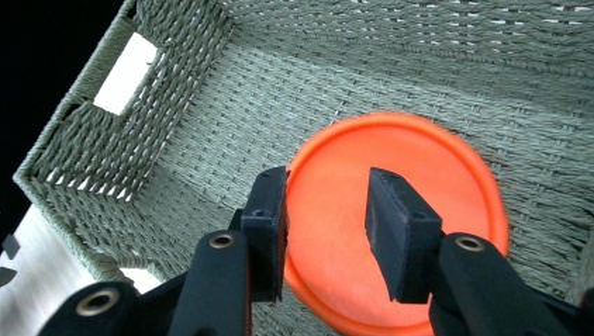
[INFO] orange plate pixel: (348, 214)
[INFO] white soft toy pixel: white soft toy not visible
